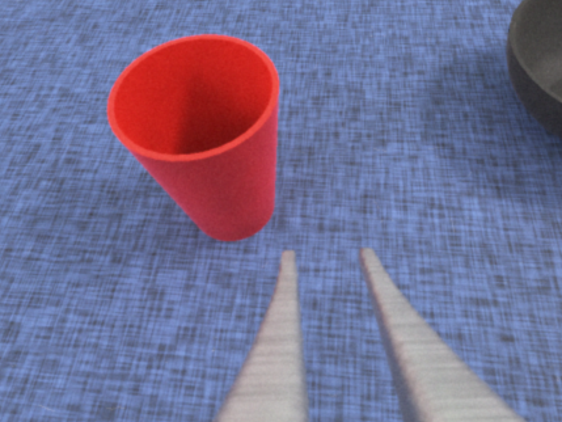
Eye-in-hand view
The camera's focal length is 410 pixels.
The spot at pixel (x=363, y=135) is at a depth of 0.30 m.
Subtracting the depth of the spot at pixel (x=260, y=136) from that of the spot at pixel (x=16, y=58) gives 0.20 m.
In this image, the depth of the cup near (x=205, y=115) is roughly 0.24 m.
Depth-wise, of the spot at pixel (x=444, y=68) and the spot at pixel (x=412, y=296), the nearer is the spot at pixel (x=412, y=296).
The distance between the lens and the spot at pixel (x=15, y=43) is 0.39 m.
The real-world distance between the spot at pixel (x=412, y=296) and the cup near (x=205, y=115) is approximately 0.16 m.
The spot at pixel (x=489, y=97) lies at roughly 0.30 m from the camera.
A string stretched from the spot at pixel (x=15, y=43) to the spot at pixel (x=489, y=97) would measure 0.43 m.
